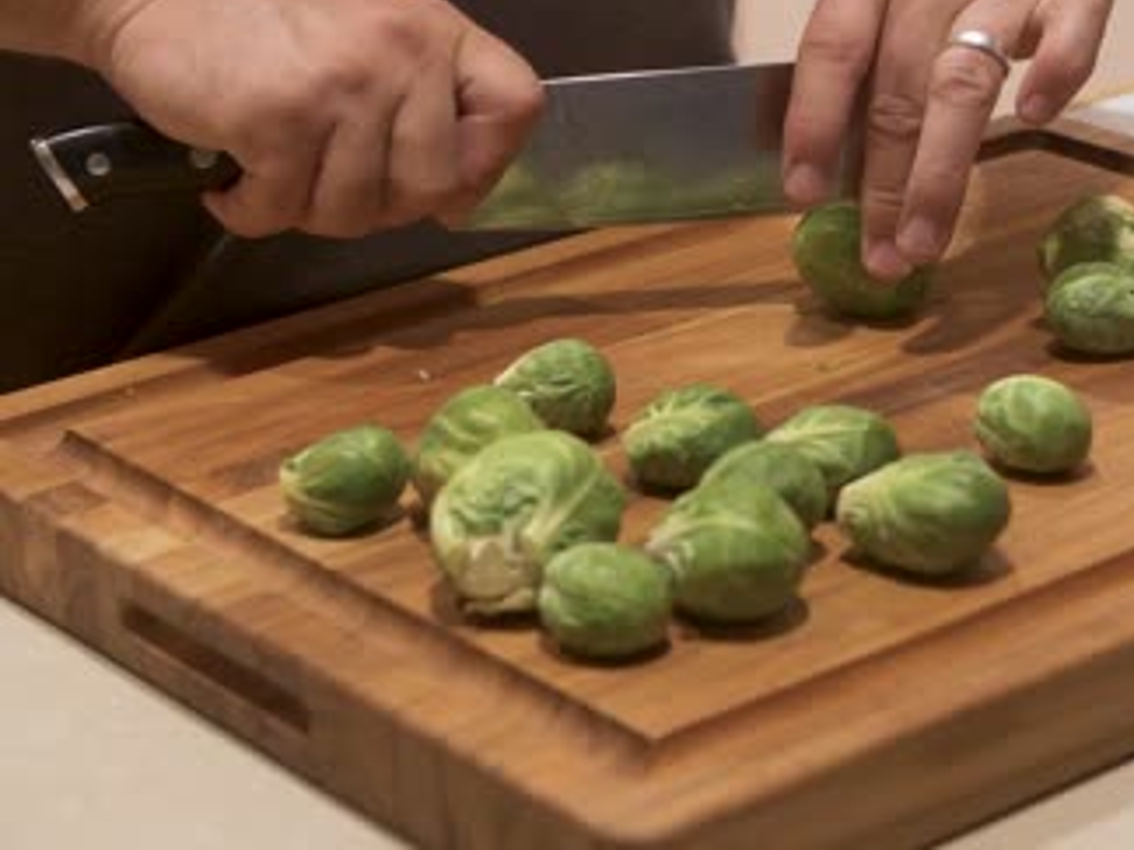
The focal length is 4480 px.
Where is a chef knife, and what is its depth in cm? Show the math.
Pixel: (551, 169)
Endpoints: (47, 169), (852, 141)
Apparent size = √((852 − 47)² + (169 − 141)²) = 805 px
True size ≈ 28.1 cm
Depth = focal length × true size ÷ apparent size = 4480 × 28.1 ÷ 805 = 156.4 cm
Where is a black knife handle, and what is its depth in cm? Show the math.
Pixel: (127, 166)
Endpoints: (36, 155), (236, 169)
Apparent size = √((236 − 36)² + (169 − 155)²) = 200 px
True size ≈ 6.7 cm
Depth = focal length × true size ÷ apparent size = 4480 × 6.7 ÷ 200 = 150.1 cm
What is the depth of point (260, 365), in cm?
153.3
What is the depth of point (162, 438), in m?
1.454
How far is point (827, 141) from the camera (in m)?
1.558
